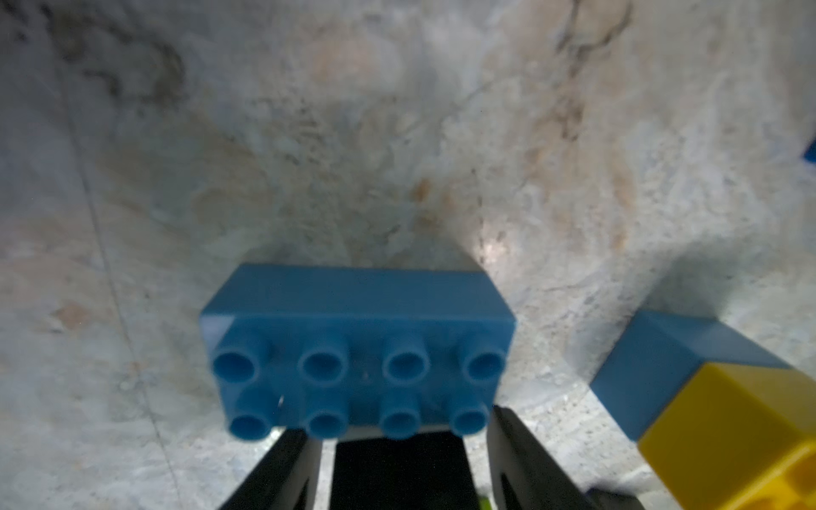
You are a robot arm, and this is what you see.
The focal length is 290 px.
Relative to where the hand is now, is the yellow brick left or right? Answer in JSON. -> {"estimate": "right"}
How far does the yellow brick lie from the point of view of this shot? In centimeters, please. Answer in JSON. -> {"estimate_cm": 6.6}
